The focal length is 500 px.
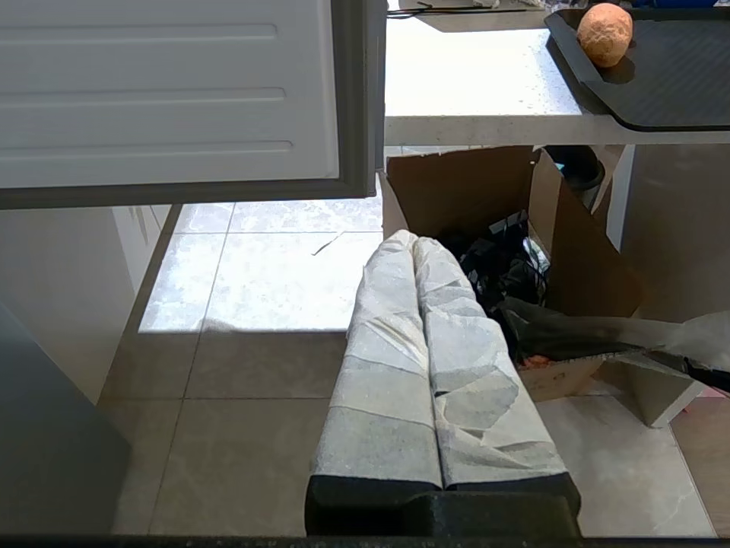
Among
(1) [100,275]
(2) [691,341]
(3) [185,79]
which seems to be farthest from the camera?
(1) [100,275]

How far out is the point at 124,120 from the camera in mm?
434

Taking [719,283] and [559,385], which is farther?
[559,385]

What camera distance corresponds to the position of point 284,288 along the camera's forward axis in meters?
1.434

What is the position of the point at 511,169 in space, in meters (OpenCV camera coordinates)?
(0.372, -0.269, 1.280)

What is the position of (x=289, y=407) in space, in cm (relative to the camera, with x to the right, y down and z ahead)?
(-18.2, 31.6, 118.7)

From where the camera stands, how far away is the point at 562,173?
1158 mm

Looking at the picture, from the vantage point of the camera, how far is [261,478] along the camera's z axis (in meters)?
1.078

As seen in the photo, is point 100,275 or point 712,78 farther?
point 100,275

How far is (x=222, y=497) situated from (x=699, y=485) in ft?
3.430

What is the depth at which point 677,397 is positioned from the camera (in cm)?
105.1

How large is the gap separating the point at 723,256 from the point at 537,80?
22.47 inches

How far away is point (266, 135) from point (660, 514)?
3.702 ft

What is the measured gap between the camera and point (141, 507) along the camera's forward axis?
1036 mm

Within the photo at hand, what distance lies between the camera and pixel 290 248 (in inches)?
60.52

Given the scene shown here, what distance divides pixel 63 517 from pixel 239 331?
58.2 cm

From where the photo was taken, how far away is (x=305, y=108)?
438 mm

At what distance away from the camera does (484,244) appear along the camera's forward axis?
1.319 m

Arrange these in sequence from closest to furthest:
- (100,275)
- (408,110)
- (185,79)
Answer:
(185,79)
(408,110)
(100,275)

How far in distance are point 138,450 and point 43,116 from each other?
905mm

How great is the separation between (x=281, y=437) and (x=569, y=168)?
0.922 metres

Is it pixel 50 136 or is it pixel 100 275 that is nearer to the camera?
pixel 50 136

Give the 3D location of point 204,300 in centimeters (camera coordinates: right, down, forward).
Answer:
(-45.2, 7.2, 140.4)
